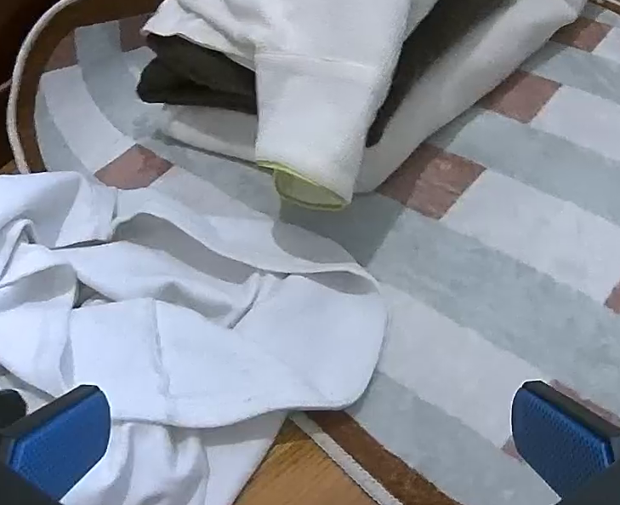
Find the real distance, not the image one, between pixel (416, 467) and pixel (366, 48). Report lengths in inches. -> approximately 9.9 in
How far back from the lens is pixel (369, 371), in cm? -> approximately 37.5 cm
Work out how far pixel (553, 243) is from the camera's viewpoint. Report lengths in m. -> approximately 0.414 m
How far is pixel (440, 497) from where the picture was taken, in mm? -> approximately 322 mm
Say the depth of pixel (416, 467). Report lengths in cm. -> approximately 33.8 cm
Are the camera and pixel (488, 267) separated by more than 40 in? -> no
